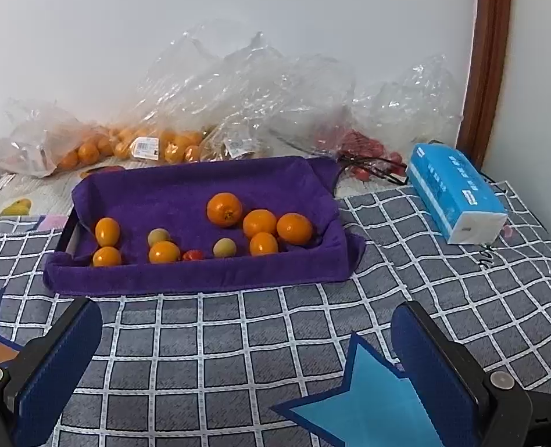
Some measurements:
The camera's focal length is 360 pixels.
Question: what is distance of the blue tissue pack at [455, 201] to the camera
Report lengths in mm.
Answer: Estimated at 399 millimetres.

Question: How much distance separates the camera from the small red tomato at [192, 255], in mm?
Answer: The camera is 376 millimetres from the small red tomato at [192, 255].

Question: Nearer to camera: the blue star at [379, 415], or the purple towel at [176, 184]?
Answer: The blue star is closest.

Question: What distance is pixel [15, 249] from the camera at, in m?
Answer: It's roughly 0.399 metres from the lens.

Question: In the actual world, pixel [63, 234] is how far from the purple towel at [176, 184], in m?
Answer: Roughly 0.186 metres in a straight line.

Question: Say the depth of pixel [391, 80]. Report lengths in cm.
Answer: Estimated at 62.8 centimetres.

